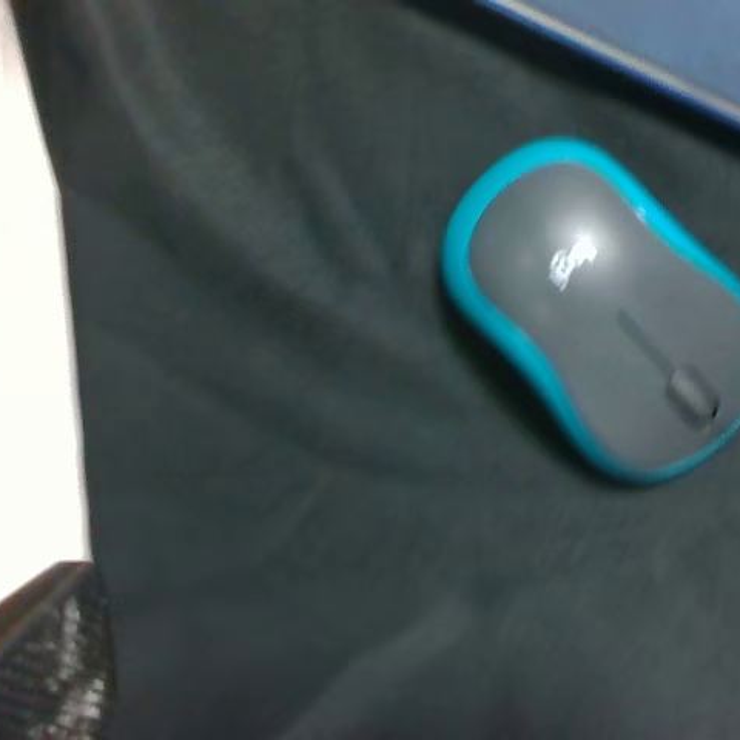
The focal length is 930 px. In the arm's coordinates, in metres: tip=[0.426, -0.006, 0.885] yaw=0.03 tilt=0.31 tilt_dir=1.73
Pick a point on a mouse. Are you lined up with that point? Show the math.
Mouse: pixel (637, 338)
Where the gripper would land: (481, 435)
Offset right in the picture ≈ 0.040 m
Offset up in the picture ≈ 0.029 m
Picture right, in the arm's axes = (cos(yaw), sin(yaw)) = (cos(0.03), sin(0.03)) = (1.000, 0.030)
Picture up, in the arm's axes = (-sin(yaw), cos(yaw)) = (-0.030, 1.000)
Move = offset right × picture right + offset up × picture up = 0.040 × (1.000, 0.030) + 0.029 × (-0.030, 1.000) = (0.039, 0.030) m
New position = tip + move = (0.426, -0.006) + (0.039, 0.030) = (0.465, 0.024) m
Distance to move = √(0.039² + 0.030²) = 0.049 m
Lined up (within 0.02 m)? 0.049 ≥ 0.02, so no
